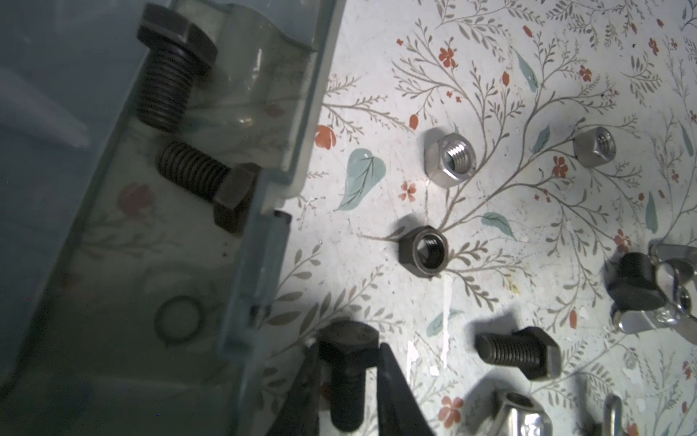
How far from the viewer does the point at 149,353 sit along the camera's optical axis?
8.4cm

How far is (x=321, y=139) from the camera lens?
0.116m

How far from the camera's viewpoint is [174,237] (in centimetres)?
9.1

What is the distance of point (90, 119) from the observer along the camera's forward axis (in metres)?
0.087

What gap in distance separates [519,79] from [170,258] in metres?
0.226

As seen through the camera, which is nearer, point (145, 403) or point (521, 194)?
point (145, 403)

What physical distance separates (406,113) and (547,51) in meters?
0.144

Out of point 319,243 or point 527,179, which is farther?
point 527,179

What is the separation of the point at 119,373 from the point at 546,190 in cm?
23.3

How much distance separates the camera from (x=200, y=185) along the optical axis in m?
0.088

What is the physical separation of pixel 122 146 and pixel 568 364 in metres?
0.247

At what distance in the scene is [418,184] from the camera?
0.131 metres

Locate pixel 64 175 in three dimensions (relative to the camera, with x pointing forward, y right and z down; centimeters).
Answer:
(8.2, -9.6, -1.3)

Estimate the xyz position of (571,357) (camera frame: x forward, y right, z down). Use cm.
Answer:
(14.9, 13.5, 7.9)

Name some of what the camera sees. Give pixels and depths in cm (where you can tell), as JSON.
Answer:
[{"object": "black nut", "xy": [424, 251]}, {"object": "wing nut", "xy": [671, 298]}, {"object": "black screw", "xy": [345, 380], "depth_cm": 8.9}, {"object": "silver nut", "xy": [448, 158]}]

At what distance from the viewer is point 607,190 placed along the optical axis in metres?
0.184

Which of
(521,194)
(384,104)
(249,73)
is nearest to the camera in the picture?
(249,73)

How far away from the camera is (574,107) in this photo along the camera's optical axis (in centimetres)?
18.5
